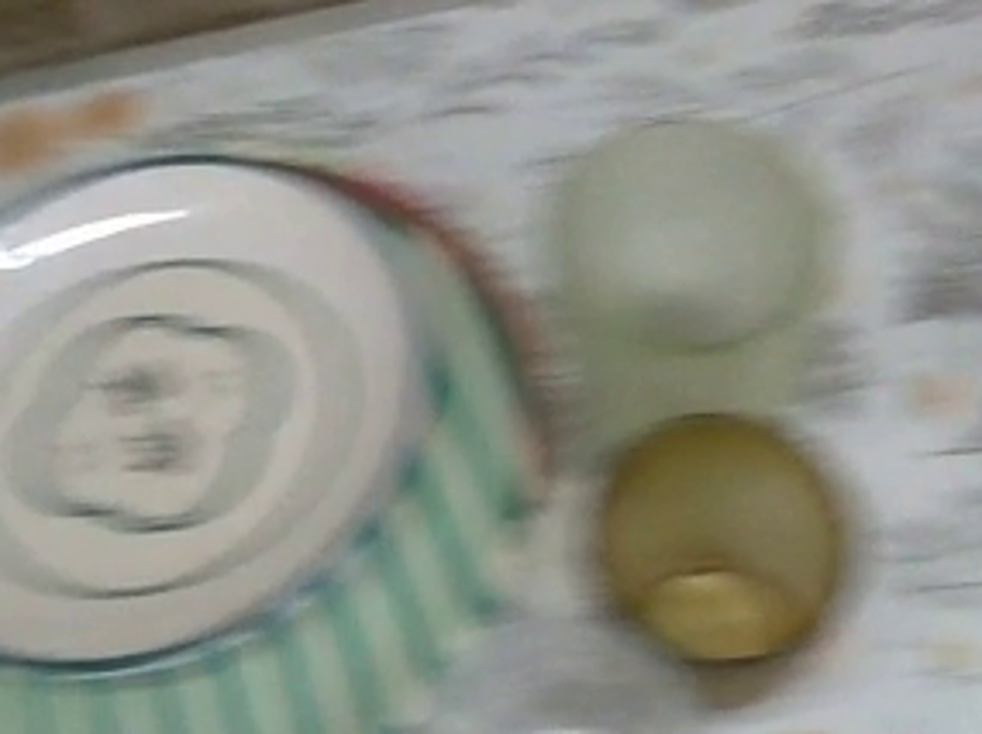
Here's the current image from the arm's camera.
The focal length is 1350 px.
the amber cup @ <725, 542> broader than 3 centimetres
Yes
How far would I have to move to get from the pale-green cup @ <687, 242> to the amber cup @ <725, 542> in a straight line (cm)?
8.2 centimetres
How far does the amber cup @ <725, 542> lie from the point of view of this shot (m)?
0.353 metres
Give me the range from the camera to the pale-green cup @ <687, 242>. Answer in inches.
14.6 inches
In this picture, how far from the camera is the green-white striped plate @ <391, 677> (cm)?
40.2 centimetres
